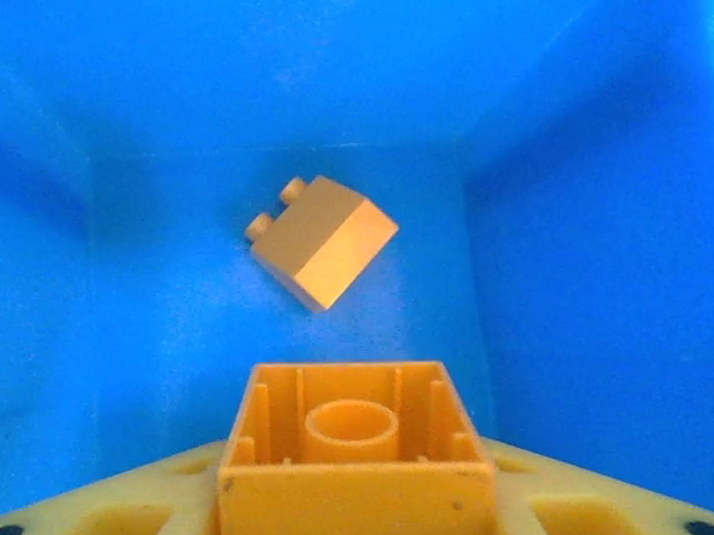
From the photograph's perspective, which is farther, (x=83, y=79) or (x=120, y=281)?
(x=120, y=281)

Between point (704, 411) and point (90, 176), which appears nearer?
point (704, 411)

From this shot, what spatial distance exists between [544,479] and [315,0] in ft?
0.347

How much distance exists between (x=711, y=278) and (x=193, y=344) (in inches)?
5.48

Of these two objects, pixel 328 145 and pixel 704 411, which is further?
pixel 328 145

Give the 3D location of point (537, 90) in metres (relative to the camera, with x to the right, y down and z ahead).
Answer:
(0.049, -0.048, 0.154)

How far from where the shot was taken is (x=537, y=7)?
0.134 m

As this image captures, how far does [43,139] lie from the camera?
0.151m

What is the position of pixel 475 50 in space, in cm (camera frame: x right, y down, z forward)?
(3.1, -5.7, 14.8)

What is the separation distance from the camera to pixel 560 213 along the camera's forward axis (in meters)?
0.149

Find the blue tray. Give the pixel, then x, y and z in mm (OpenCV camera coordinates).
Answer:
(593, 275), at (58, 2, 139)

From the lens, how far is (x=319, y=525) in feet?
0.215

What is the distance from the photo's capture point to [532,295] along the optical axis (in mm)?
164

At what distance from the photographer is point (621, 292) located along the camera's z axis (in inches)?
5.11

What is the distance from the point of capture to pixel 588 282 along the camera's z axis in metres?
0.141

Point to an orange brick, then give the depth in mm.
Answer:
(358, 481), 65 mm

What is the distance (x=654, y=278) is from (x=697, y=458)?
0.037 meters

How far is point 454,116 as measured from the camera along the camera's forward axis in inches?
7.17
